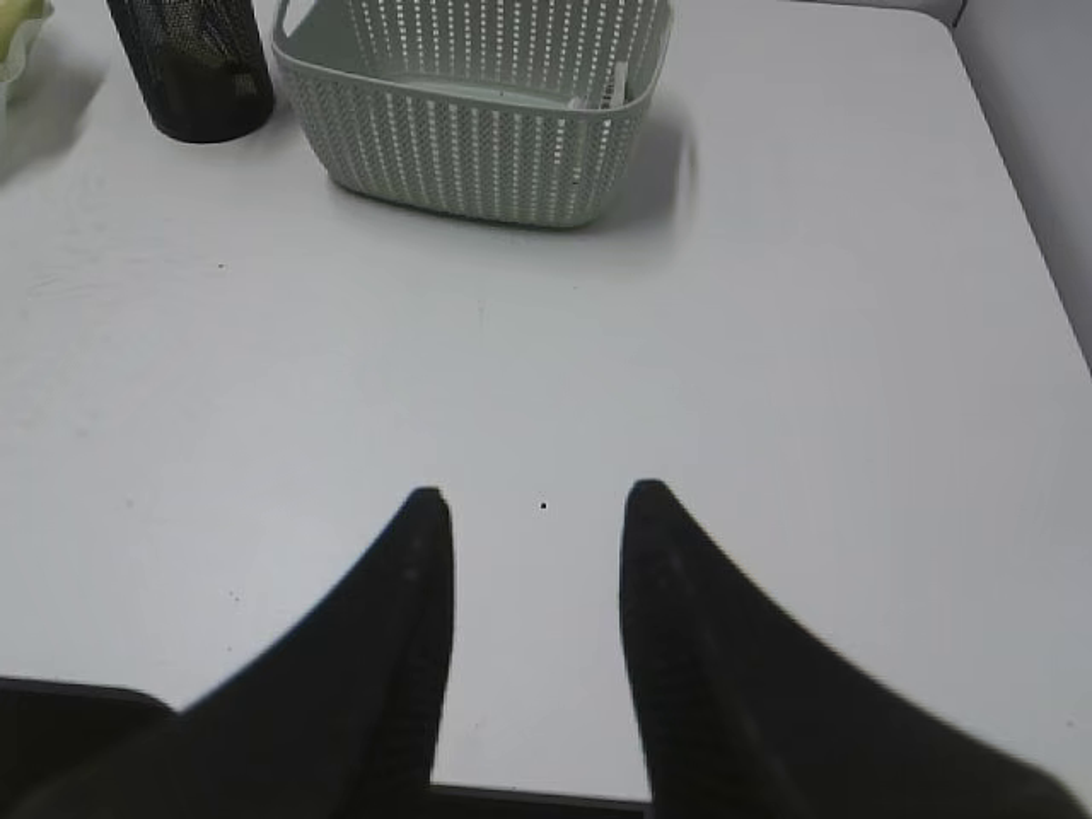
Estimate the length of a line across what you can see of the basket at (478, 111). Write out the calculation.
Real size: about 18.2 cm
Edge pixels: (297, 115), (645, 115)
Size in pixels = 645 - 297 = 348 px
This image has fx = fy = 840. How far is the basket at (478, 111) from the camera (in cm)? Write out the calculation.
Distance from the camera = focal length * real size / size in pixels = 840 * 18.2 / 348 = 43.9 cm
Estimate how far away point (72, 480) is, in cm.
36.8
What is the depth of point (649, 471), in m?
0.381
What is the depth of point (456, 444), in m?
0.386
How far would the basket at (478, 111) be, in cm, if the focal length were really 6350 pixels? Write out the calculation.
Distance from the camera = focal length * real size / size in pixels = 6350 * 18.2 / 348 = 332.1 cm
